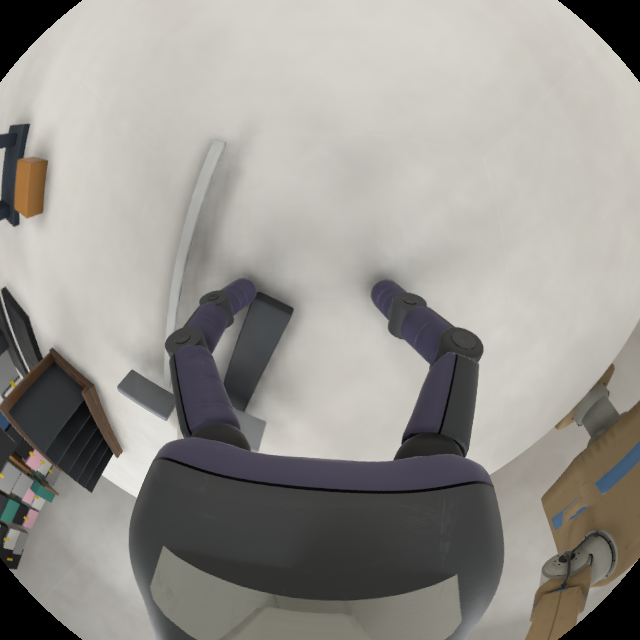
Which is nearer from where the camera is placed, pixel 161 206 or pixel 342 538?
pixel 342 538

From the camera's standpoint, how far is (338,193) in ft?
0.374

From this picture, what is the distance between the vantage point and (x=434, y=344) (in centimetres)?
8.9

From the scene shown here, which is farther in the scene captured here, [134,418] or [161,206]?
[134,418]

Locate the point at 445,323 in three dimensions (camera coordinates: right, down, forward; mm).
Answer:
(54, 1, 93)

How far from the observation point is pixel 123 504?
4.251ft

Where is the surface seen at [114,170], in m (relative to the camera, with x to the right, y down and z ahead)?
(-0.149, -0.109, 0.104)

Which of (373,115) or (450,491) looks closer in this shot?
(450,491)

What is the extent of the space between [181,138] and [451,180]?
15.9 cm

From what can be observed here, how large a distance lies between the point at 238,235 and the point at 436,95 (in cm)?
14.1

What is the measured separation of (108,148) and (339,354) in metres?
0.238

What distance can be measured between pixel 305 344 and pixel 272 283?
0.157 feet

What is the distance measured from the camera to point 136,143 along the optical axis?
9.6 cm

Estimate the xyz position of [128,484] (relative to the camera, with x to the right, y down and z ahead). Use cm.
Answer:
(-88.4, 75.9, 66.7)

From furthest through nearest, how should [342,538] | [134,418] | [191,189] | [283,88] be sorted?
[134,418] > [191,189] > [283,88] > [342,538]

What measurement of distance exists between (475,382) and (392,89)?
14.3 cm

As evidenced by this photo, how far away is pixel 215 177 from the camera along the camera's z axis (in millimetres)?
112

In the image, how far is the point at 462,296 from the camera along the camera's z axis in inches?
5.36

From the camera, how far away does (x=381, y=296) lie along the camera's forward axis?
12.1 centimetres

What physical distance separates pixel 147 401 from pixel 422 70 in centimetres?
31.5

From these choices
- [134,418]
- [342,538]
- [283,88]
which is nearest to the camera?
[342,538]

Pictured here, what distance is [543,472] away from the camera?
1.118 metres

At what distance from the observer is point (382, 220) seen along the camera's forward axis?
0.391ft
